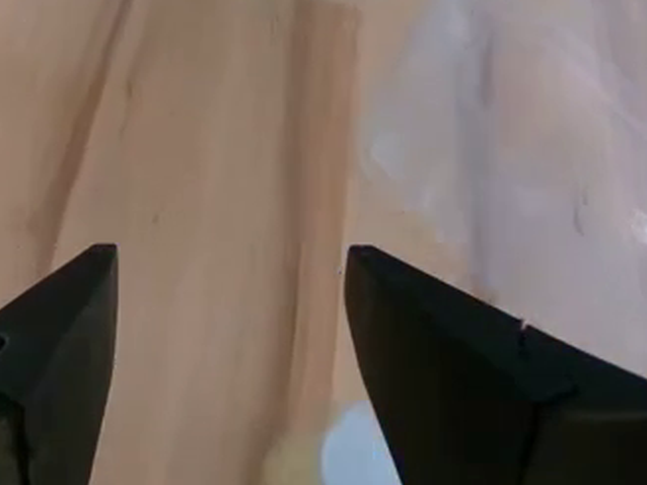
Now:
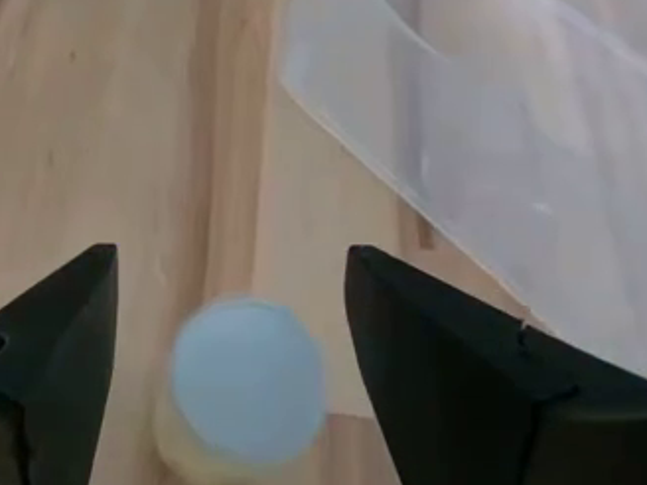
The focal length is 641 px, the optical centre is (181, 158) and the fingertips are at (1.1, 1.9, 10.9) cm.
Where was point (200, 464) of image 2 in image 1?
out of view
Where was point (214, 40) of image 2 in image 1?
[304, 109]
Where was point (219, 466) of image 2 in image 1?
out of view
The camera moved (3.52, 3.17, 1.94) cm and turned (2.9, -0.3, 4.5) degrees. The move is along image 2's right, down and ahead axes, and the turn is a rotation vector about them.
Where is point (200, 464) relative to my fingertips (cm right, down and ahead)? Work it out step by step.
Match in image 1: out of view, so can't triangulate
Depth by eye: about 10.7 cm
Right of the camera = (x - centre x) * depth / focal length = (200 - 181) * 10.7 / 641 = 0.3 cm
Down from the camera = (y - centre y) * depth / focal length = (464 - 158) * 10.7 / 641 = 5.1 cm
Offset = (right, down, depth) - fingertips = (0.3, 5.1, 10.7) - (1.1, 1.9, 10.9) = (-0.8, 3.2, -0.2) cm
Would closing now pinch that exact spot? no
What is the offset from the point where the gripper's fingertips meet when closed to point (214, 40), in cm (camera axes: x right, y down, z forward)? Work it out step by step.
Match in image 1: (304, 109)
Lens distortion: small
With the camera's turn undone = (304, 109) rotated by (-2.9, 0.3, -4.5) degrees = (304, 132)
Shift in y = 132 - 40 = 92 px
Pixels from centre = 132 - 158 = -26 px
Depth = (focal length * move down - pixels from centre * move ahead) / shift = (641 * 3.17 - (-26) * 1.94) / 92 = (2031.97 - (-50.44)) / 92 = 2082.41 / 92 = 22.6 cm
Right of the camera = (x - centre x) * depth / focal length = (214 - 181) * 22.6 / 641 = 1.2 cm
Down from the camera = (y - centre y) * depth / focal length = (40 - 158) * 22.6 / 641 = -4.2 cm
Offset = (right, down, depth) - fingertips = (1.2, -4.2, 22.6) - (1.1, 1.9, 10.9) = (0.1, -6.1, 11.7) cm
Would closing now pinch that exact spot? no
